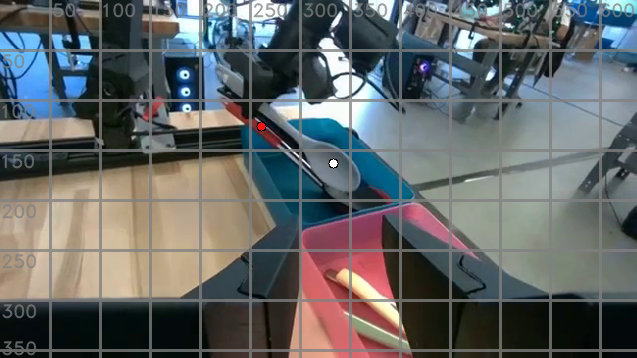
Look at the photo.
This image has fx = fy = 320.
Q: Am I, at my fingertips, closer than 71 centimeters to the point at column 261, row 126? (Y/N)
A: Y
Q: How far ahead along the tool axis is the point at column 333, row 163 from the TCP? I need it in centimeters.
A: About 38.7 centimeters
